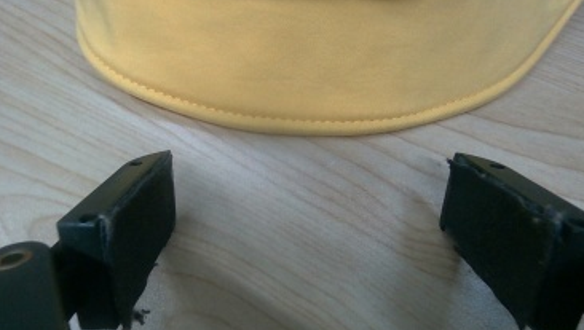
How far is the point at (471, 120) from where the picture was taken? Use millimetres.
about 123 millimetres

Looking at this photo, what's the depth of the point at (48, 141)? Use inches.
about 4.4 inches

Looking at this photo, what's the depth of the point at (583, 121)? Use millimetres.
about 125 millimetres

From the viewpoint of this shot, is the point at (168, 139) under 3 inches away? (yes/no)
no

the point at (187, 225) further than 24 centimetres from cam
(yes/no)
no

